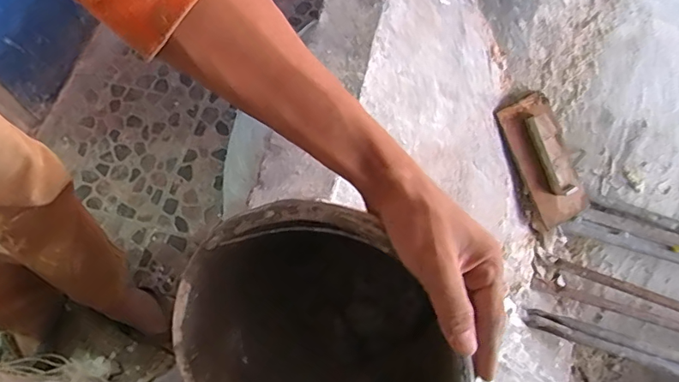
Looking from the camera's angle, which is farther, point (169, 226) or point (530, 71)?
point (169, 226)

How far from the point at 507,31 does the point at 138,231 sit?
33.75 inches

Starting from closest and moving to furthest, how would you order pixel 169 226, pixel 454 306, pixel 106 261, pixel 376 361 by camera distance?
pixel 454 306, pixel 376 361, pixel 106 261, pixel 169 226

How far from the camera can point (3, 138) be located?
59.4 cm

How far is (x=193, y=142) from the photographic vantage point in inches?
45.86

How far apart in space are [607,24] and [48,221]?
979mm

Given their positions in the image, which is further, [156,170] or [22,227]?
[156,170]

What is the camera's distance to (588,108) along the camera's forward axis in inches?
35.60

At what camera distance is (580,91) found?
88.7 centimetres

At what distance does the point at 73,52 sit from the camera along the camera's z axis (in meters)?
1.193

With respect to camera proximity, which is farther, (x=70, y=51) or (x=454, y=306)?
(x=70, y=51)

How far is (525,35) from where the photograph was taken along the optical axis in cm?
87.1

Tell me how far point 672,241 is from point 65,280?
3.628ft

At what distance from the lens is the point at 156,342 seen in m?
0.957

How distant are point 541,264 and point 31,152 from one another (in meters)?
0.879

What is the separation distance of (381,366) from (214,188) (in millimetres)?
728

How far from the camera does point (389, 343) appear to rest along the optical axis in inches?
20.06

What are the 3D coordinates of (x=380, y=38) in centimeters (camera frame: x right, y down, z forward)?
(6.0, -22.5, 71.3)

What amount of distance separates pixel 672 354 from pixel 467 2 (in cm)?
74.4

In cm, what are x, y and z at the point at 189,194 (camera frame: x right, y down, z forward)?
(-34.5, 0.9, 111.0)

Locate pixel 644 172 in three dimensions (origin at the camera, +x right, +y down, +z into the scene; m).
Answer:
(0.588, -0.036, 0.936)

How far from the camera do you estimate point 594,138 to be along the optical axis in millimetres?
918

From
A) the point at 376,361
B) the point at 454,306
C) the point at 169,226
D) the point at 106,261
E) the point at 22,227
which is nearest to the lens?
the point at 454,306
